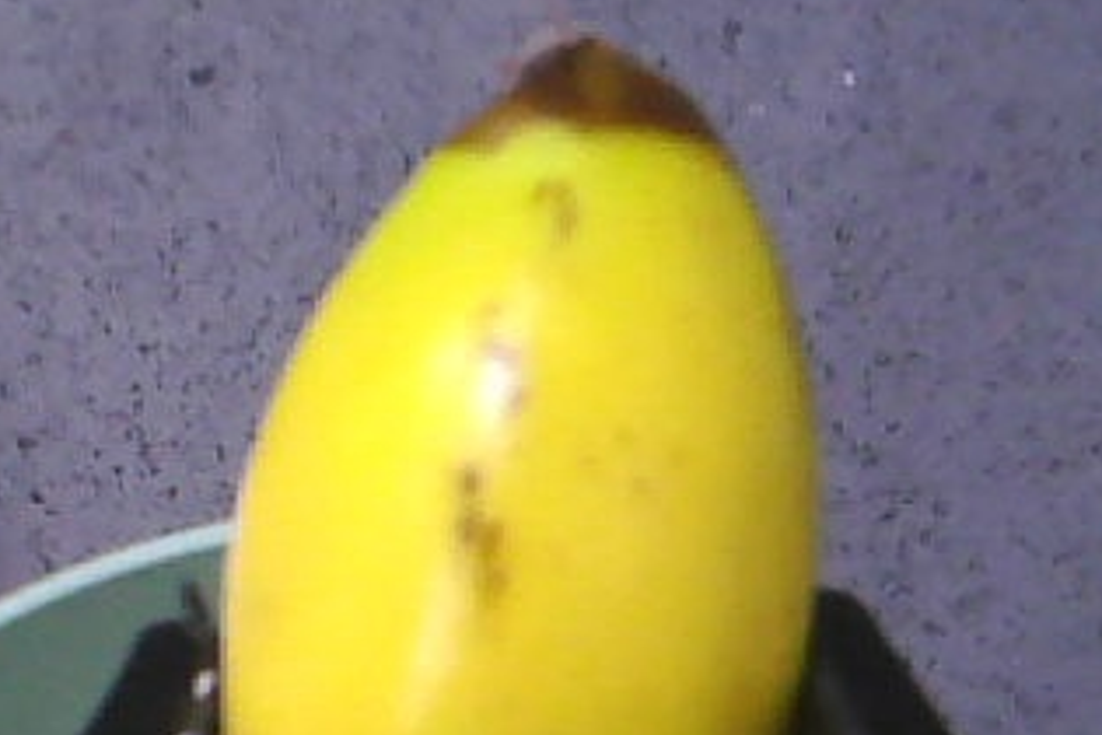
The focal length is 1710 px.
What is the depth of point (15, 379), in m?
0.373
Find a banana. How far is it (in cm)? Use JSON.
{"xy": [523, 565], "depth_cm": 8.7}
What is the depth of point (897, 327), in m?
0.383
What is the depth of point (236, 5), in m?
0.452
